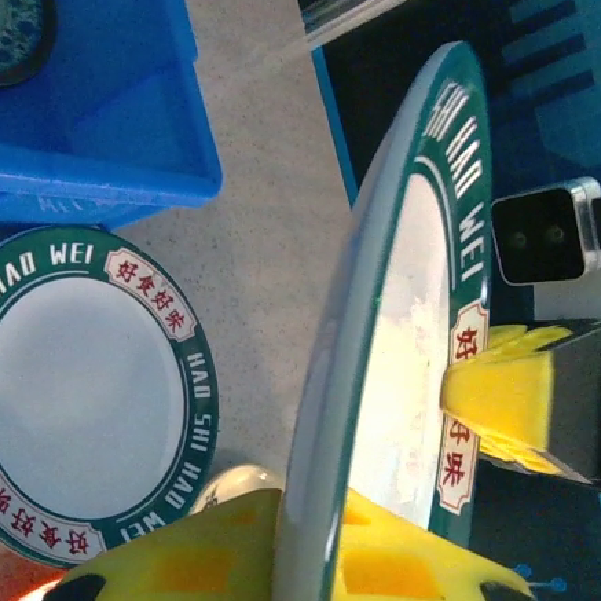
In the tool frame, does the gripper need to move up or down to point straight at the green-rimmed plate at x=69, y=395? Go down.
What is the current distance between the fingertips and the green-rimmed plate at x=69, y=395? Close to 22.1 cm.
